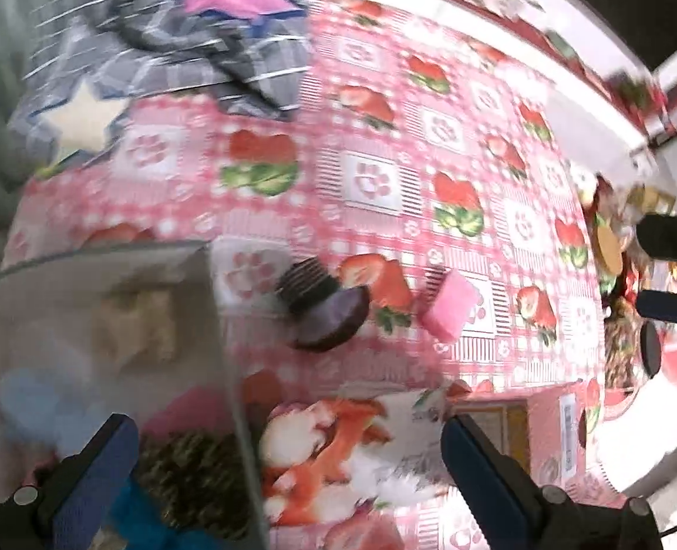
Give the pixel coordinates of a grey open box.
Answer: (x=192, y=337)
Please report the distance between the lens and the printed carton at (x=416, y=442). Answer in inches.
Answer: 9.9
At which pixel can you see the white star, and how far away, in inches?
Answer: (x=85, y=121), 11.3 inches
